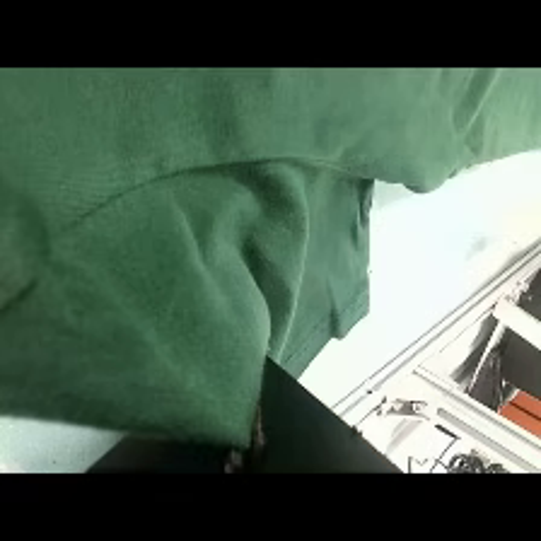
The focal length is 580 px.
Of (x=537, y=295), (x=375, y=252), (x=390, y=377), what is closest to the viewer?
(x=375, y=252)

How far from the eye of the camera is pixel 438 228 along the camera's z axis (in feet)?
1.108

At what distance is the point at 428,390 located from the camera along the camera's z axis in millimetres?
472

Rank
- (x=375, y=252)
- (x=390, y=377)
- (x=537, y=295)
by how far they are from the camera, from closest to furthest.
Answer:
(x=375, y=252), (x=390, y=377), (x=537, y=295)

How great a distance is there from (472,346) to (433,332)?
146 millimetres

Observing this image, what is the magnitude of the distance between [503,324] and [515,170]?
226mm

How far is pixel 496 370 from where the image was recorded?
641 mm

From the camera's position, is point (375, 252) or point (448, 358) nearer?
point (375, 252)

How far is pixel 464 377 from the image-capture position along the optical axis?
1.987 feet

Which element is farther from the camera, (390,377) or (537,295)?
(537,295)

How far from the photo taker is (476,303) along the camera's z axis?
19.35 inches

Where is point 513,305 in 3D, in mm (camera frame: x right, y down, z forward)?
(232, 23, 516)

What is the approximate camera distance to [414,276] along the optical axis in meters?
0.346

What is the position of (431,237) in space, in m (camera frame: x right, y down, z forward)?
(0.104, -0.024, 0.337)

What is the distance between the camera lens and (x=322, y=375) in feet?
1.028

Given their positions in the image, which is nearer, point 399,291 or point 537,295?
point 399,291

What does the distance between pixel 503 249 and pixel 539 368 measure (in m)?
0.170

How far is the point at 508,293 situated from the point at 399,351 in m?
0.191

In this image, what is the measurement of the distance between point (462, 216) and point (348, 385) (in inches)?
4.96

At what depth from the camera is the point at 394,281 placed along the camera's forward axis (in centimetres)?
32.6

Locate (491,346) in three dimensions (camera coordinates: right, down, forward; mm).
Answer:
(245, 68, 593)

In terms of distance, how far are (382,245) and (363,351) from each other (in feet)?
0.269

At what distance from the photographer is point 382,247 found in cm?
28.9
